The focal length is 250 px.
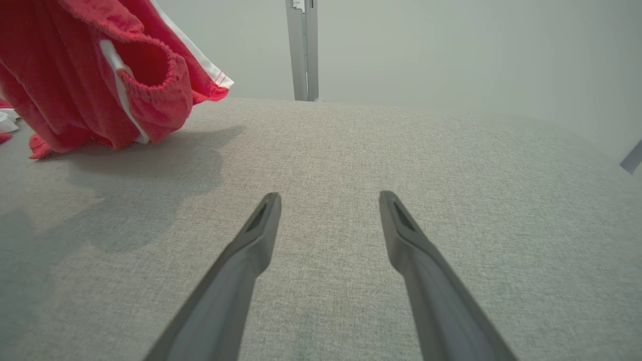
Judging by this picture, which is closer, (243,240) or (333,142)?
(243,240)

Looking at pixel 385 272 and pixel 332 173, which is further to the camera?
pixel 332 173

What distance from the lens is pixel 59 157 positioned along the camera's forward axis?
279mm

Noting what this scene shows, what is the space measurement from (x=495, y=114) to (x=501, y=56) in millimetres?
283

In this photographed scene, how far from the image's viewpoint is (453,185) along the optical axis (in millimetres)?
240

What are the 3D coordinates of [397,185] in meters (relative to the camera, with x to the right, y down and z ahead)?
(0.075, 0.006, 0.238)

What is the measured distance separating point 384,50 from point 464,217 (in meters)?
0.475

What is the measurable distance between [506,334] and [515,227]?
9.4 centimetres

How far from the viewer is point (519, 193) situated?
9.24 inches

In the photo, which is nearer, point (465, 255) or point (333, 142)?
point (465, 255)

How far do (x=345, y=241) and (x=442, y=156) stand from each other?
16.1cm

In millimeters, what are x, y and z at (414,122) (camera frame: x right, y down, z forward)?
(129, -77, 335)

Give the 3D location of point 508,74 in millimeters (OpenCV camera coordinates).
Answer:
(438, -243, 556)

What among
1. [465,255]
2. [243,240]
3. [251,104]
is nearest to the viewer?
[243,240]

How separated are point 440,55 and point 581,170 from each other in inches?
15.31

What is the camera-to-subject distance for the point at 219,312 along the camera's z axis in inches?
2.44

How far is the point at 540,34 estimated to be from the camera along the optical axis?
0.497 m

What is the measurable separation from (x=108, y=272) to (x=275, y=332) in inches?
5.28

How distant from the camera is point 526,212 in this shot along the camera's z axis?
0.217m

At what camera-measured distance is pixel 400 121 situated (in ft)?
1.105

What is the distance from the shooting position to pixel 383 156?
0.898ft

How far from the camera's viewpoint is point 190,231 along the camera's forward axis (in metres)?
0.202

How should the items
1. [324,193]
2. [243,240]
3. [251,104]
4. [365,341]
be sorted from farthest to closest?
[251,104]
[324,193]
[365,341]
[243,240]
